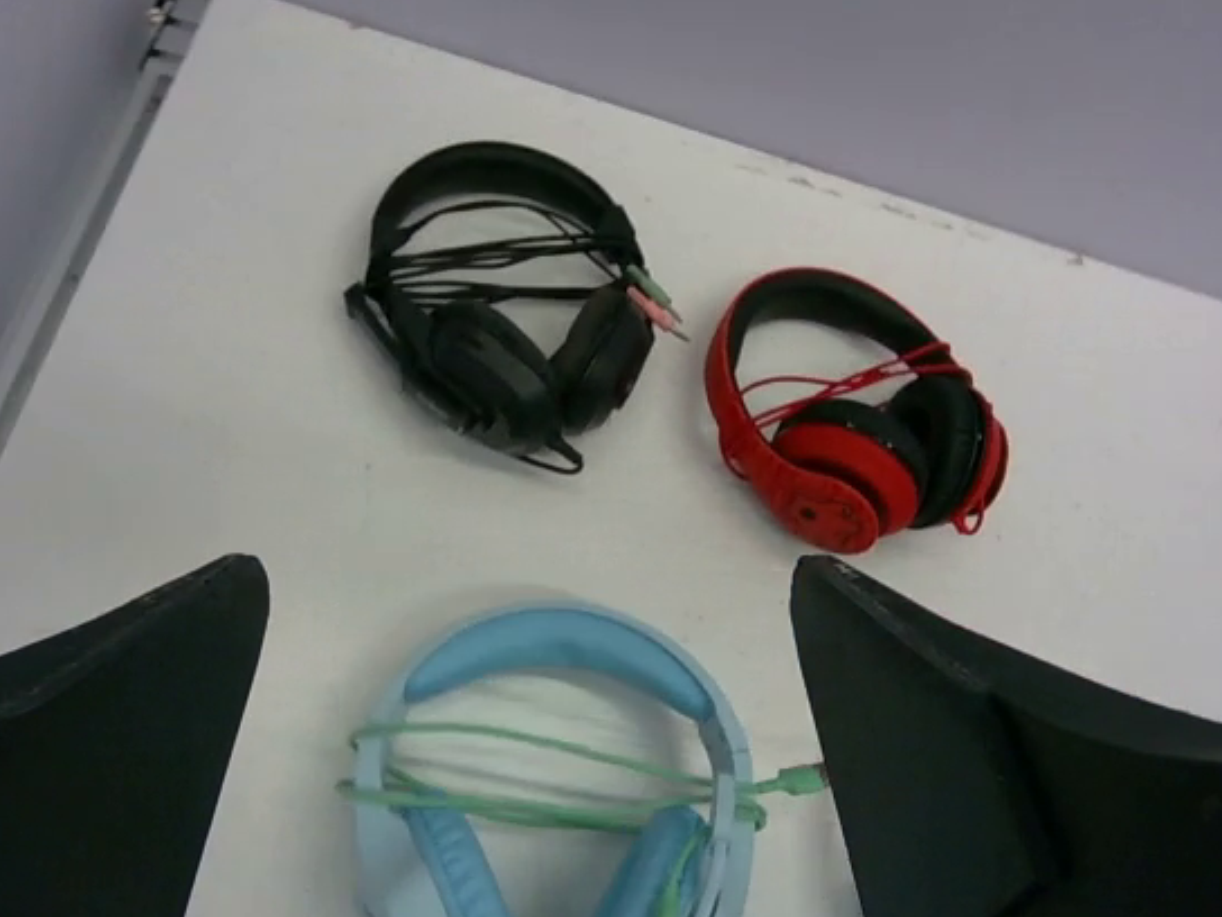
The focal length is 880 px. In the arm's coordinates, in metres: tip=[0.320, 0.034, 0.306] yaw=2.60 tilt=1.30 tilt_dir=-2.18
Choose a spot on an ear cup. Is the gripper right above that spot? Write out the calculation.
Ear cup: at (452, 855)
Spot straight below the gripper: (394, 754)
Error right in the picture ≈ 0.019 m
Error up in the picture ≈ -0.045 m
Picture right, in the arm's axes = (cos(yaw), sin(yaw)) = (cos(2.60), sin(2.60)) = (-0.857, 0.516)
Picture up, in the arm's axes = (-sin(yaw), cos(yaw)) = (-0.516, -0.857)
Move = error right × picture right + error up × picture up = 0.019 × (-0.857, 0.516) + (-0.045) × (-0.516, -0.857) = (0.007, 0.048) m
Goal = tip + move = (0.320, 0.034) + (0.007, 0.048) = (0.327, 0.082) m
Distance to move = √(0.007² + 0.048²) = 0.049 m
Lined up (within 0.02 m)? 0.049 ≥ 0.02, so no
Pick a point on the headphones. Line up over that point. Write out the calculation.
Headphones: at (852, 473)
Spot straight below the gripper: (394, 754)
Error right in the picture ≈ 0.221 m
Error up in the picture ≈ 0.140 m
Picture right, in the arm's axes = (cos(yaw), sin(yaw)) = (cos(2.60), sin(2.60)) = (-0.857, 0.516)
Picture up, in the arm's axes = (-sin(yaw), cos(yaw)) = (-0.516, -0.857)
Move = error right × picture right + error up × picture up = 0.221 × (-0.857, 0.516) + 0.140 × (-0.516, -0.857) = (-0.262, -0.006) m
Goal = tip + move = (0.320, 0.034) + (-0.262, -0.006) = (0.058, 0.028) m
Distance to move = √((-0.262)² + (-0.006)²) = 0.262 m
Lined up to begin with (within 0.02 m)? 0.262 ≥ 0.02, so no
